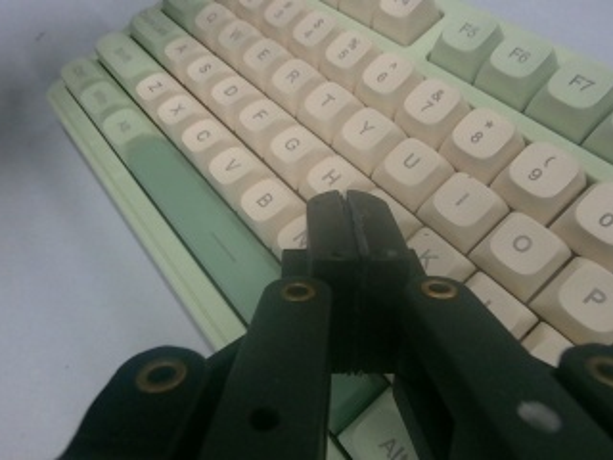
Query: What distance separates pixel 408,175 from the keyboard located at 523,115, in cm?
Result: 3.9
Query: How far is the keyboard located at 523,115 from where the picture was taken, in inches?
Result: 4.8
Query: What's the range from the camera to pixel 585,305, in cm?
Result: 9.2
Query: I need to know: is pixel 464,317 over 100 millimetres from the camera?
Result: No
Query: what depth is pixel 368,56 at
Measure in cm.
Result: 13.9
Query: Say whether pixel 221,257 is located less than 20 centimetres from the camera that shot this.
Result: Yes
